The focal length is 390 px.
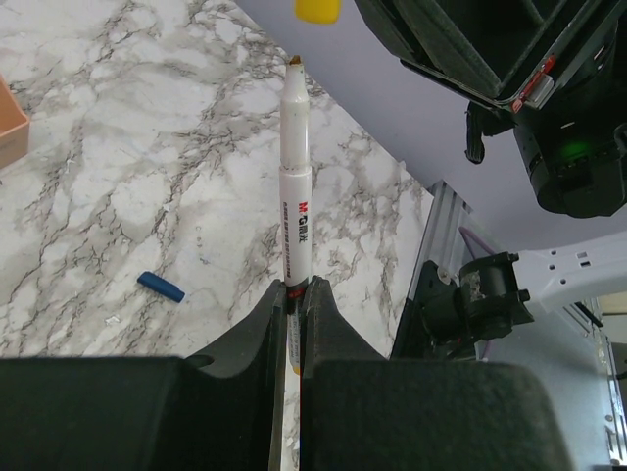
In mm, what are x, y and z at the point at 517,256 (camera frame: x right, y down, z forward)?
(228, 18, 434)

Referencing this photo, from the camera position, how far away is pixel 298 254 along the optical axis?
126 millimetres

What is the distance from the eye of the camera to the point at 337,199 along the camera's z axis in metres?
0.540

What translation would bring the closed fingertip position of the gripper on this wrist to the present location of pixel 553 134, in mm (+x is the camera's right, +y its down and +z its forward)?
(148, -82, 79)

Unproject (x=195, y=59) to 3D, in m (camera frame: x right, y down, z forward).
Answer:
(-0.158, -0.234, 0.494)

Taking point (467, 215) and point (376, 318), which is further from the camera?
point (467, 215)

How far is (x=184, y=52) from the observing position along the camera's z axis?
488mm

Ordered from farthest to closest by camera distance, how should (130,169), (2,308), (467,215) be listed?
(467,215) > (130,169) > (2,308)

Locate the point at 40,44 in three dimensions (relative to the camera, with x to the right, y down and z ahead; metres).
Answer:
(-0.274, -0.193, 0.376)

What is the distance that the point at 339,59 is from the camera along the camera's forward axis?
634 mm

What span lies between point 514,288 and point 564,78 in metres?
0.337

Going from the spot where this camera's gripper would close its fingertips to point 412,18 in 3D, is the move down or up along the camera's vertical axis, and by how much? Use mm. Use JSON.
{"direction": "up", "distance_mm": 79}

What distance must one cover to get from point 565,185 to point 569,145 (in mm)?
23

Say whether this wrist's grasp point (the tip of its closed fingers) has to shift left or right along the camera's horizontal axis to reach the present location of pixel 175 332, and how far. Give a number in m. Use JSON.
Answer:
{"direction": "left", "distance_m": 0.117}

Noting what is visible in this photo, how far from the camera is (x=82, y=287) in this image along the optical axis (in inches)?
12.13

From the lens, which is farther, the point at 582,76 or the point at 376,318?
the point at 376,318

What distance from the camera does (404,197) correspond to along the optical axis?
64.3 cm

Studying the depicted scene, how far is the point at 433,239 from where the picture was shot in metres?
0.637

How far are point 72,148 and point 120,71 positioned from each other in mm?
122

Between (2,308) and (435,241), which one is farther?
(435,241)

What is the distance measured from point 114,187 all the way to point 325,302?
1.040ft

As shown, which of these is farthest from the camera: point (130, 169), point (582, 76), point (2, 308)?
point (130, 169)

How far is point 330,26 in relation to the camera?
0.605 meters

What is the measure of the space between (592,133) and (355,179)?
1.263ft

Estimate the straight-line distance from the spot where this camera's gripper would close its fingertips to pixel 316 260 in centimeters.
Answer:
32.0

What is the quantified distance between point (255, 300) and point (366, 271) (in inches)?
6.97

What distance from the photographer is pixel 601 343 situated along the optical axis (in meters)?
0.856
